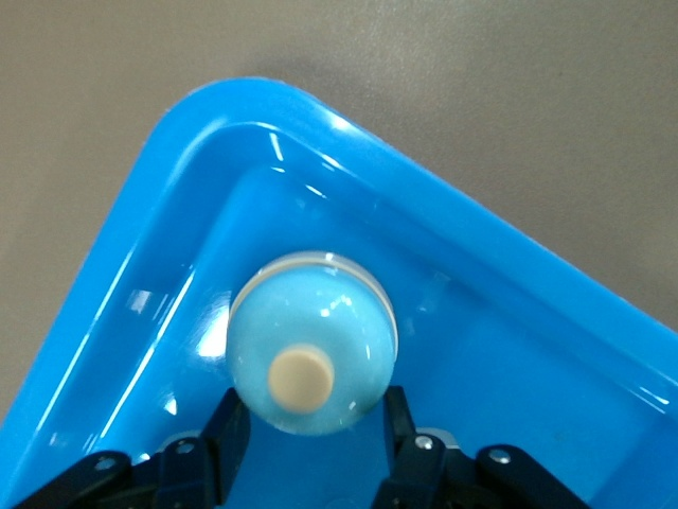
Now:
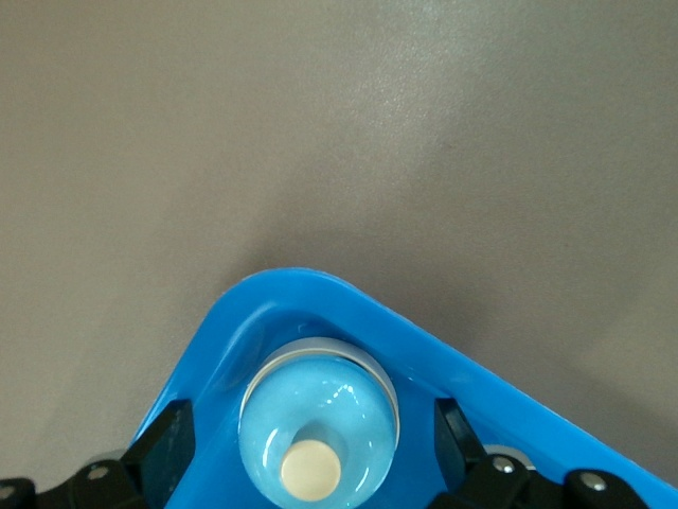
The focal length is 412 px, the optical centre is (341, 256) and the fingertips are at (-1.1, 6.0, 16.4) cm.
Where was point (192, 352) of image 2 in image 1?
[128, 193]
